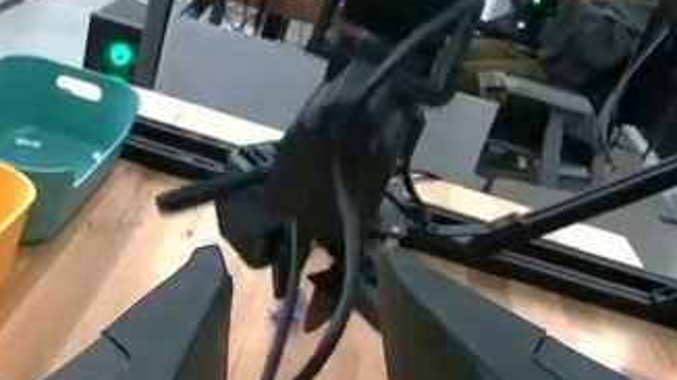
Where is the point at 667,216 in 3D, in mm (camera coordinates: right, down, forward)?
(1572, 127, 3471)

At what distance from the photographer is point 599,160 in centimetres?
211.3

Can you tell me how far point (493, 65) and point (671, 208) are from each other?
2.081m

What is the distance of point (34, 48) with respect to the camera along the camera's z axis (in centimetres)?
288.3

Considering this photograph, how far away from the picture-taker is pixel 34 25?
10.145 feet

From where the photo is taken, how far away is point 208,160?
0.691m

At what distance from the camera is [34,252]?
19.93 inches

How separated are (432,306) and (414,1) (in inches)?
11.65

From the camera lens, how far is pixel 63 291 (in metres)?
0.481

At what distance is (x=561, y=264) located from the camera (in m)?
0.735

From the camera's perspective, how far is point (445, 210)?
741 mm

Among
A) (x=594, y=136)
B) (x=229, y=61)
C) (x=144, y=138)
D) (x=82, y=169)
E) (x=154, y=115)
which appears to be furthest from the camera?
(x=594, y=136)

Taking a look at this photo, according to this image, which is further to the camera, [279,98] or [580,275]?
[279,98]

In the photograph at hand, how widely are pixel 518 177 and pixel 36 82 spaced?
5.521 feet

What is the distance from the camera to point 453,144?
174.3 centimetres

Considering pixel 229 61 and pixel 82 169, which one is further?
pixel 229 61

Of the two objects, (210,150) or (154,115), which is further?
(154,115)

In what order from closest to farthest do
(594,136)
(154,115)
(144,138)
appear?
(144,138) → (154,115) → (594,136)

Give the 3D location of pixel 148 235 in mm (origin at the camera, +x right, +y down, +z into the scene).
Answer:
(-167, 40, 574)

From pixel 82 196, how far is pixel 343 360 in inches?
9.96

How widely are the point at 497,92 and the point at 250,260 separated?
5.366ft

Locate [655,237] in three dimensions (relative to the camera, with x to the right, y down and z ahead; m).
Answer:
(1.394, 0.209, 3.197)

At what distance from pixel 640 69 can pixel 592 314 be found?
1.553 meters
